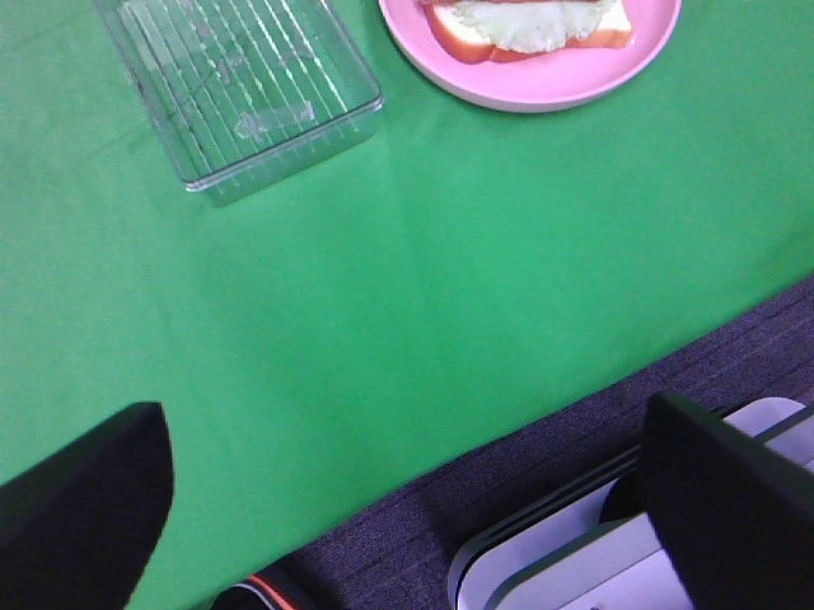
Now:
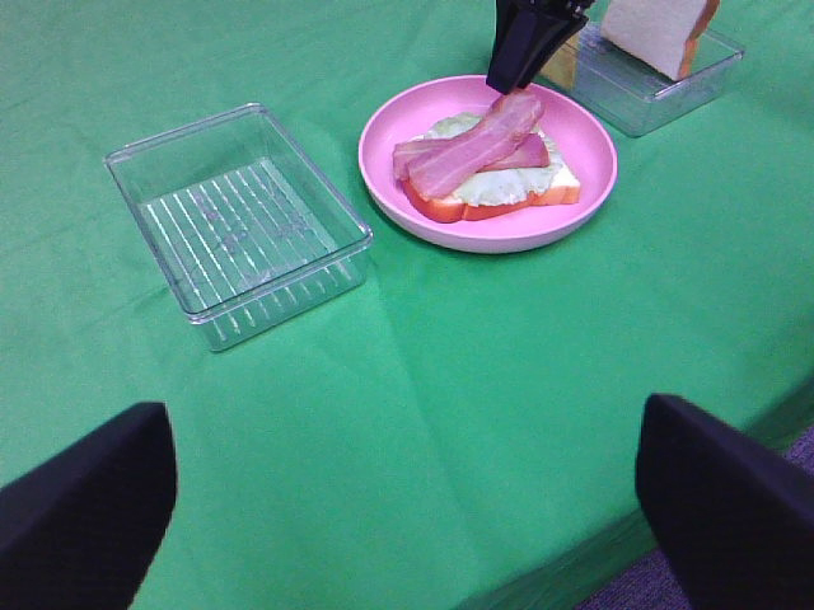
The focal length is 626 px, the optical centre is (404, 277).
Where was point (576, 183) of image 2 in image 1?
[627, 26]
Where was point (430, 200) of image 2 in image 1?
[454, 33]
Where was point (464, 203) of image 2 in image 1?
[493, 45]
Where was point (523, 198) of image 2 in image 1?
[562, 45]
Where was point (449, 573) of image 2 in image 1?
[431, 443]
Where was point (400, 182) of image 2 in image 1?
[421, 5]
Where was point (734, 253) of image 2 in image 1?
[782, 129]
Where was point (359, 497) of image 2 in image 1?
[355, 368]
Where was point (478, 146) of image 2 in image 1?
out of view
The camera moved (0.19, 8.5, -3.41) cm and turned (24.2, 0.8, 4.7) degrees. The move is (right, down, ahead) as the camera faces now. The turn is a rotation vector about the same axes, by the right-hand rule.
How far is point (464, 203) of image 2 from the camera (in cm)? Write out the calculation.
Same point in image 1: (493, 45)
Lens distortion: small
Without the rotation = (493, 45) rotated by (-24.2, -0.8, -4.7) degrees = (471, 314)
Parallax in y = 314 − 203 = 111 px
Pixels from centre = 314 − 277 = 37 px
Depth = (focal length × move down − pixels from centre × move ahead) ÷ parallax = (626 × 8.5 − 37 × (-3.41)) ÷ 111 = (5321 − (-126.17)) ÷ 111 = 5447.17 ÷ 111 = 49.1 cm
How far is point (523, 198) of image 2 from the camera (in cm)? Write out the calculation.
Same point in image 1: (562, 45)
Lens distortion: small
Without the rotation = (562, 45) rotated by (-24.2, -0.8, -4.7) degrees = (535, 308)
Parallax in y = 308 − 198 = 110 px
Pixels from centre = 308 − 277 = 31 px
Depth = (focal length × move down − pixels from centre × move ahead) ÷ parallax = (626 × 8.5 − 31 × (-3.41)) ÷ 110 = (5321 − (-105.71)) ÷ 110 = 5426.71 ÷ 110 = 49.3 cm
